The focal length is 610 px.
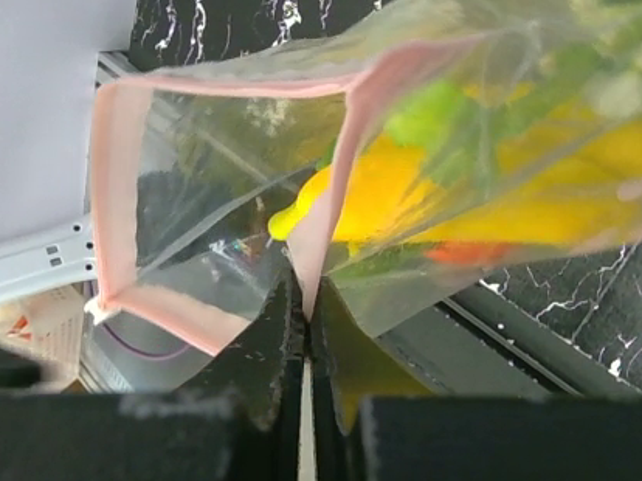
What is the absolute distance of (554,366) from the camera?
47.1 cm

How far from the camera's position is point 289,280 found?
0.14 metres

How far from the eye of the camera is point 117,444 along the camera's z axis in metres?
0.03

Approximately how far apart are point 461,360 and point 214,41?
40.2cm

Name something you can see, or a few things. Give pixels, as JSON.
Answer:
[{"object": "fake food", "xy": [541, 173]}, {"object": "pink zip strip", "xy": [109, 180]}]

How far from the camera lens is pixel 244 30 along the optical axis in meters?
0.59

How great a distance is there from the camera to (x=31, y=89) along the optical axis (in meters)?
0.74

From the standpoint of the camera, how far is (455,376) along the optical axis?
526 millimetres

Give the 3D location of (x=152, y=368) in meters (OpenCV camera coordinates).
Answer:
(-0.244, 0.184, 0.888)

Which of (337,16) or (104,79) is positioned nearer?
(337,16)

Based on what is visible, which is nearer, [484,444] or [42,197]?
[484,444]

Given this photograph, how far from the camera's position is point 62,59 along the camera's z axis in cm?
75.2

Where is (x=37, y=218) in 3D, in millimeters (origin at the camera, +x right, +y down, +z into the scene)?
(-407, -33, 864)

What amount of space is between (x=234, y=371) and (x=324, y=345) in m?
0.02

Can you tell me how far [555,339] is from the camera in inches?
18.22

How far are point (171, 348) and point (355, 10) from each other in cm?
53.4

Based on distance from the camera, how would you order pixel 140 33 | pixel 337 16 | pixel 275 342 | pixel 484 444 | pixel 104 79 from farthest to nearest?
1. pixel 104 79
2. pixel 140 33
3. pixel 337 16
4. pixel 275 342
5. pixel 484 444
